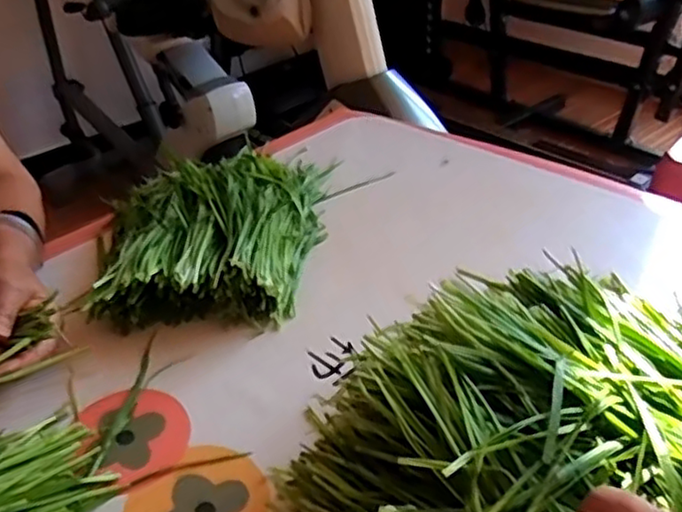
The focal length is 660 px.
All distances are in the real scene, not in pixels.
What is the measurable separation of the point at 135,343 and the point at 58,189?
223.6 cm

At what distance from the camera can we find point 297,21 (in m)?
1.312

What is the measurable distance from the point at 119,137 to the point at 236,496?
1.934m

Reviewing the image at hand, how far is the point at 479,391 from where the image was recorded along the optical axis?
0.394 meters

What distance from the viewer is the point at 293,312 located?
1.990ft

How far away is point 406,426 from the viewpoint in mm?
375

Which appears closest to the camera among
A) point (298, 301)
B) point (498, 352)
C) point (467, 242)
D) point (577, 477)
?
point (577, 477)

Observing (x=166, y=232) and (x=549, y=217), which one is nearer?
(x=166, y=232)

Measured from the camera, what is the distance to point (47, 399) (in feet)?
1.765

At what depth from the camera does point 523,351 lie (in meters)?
0.413

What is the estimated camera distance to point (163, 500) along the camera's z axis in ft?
1.497

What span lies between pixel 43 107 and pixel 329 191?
6.634 feet

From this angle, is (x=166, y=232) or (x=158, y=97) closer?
(x=166, y=232)

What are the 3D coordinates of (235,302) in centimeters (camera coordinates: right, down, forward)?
(-9.4, 4.1, 58.8)

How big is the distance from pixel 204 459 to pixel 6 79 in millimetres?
2305

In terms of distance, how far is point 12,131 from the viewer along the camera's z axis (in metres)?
2.446

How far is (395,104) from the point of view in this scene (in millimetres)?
1357

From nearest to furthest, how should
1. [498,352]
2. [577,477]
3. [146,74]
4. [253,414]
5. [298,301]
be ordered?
[577,477], [498,352], [253,414], [298,301], [146,74]

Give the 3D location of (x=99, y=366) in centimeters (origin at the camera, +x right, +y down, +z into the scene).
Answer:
(-20.5, 9.4, 56.4)

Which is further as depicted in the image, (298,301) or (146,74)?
(146,74)

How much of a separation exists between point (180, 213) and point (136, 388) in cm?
18.5

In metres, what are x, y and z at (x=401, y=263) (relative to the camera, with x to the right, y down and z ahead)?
(0.063, 0.008, 0.685)

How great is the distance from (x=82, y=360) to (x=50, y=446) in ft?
0.351
